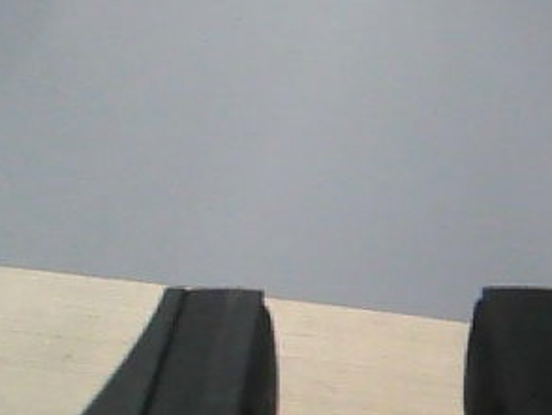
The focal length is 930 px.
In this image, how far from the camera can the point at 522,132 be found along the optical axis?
1.71m

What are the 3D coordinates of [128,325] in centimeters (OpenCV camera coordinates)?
(-19.7, 15.7, 131.1)

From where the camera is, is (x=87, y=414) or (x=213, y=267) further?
(x=213, y=267)

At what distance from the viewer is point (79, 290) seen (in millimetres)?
1380

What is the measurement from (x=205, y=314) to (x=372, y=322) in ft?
4.10

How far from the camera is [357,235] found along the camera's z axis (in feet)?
4.91

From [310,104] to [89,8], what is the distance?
586mm

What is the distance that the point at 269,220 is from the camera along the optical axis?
1.52 m

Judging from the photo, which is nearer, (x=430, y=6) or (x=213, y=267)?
(x=213, y=267)

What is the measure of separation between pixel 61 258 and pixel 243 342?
138.8 cm

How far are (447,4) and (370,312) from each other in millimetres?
974

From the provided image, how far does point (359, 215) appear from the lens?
153.5 centimetres

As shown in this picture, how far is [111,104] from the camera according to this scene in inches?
69.35

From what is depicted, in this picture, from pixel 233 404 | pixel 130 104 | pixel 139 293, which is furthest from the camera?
pixel 130 104

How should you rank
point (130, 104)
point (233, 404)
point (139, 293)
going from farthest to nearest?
point (130, 104) → point (139, 293) → point (233, 404)

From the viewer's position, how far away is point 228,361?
108 millimetres

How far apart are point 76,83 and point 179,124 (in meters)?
0.24

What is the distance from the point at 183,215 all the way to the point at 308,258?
223 millimetres

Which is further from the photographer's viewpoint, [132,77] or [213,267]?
[132,77]

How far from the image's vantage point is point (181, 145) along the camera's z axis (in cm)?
167.1

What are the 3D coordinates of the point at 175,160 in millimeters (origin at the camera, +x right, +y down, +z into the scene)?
(-174, -82, 1640)

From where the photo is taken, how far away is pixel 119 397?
4.05 inches

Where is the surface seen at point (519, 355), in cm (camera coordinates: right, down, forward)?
(2.7, 1.7, 10.4)
